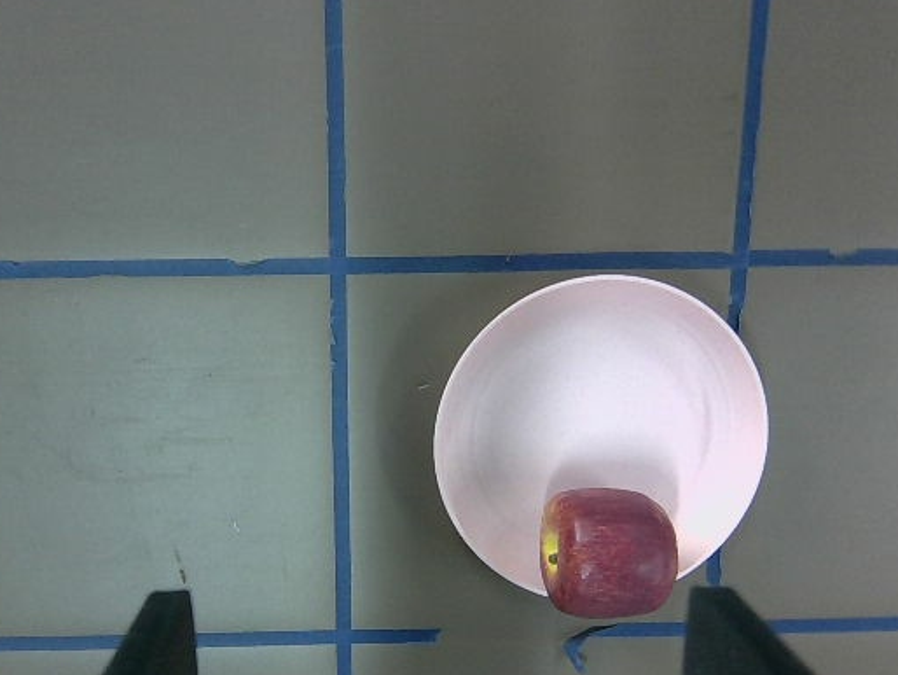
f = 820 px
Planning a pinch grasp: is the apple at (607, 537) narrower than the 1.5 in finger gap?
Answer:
no
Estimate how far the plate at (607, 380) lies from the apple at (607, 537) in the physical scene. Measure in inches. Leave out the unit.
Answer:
3.9
